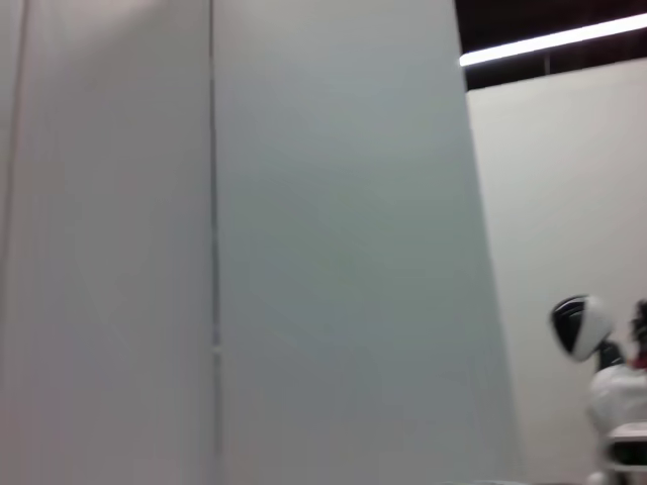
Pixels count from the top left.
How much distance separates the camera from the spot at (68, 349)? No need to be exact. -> Approximately 0.59 meters
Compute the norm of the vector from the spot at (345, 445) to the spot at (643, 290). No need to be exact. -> Approximately 2.02 meters
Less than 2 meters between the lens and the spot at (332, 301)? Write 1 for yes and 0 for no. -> 1
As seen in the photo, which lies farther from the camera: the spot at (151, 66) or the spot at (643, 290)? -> The spot at (643, 290)
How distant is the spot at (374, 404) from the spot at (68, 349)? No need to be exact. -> Approximately 0.39 meters
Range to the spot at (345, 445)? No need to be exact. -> Approximately 0.79 meters
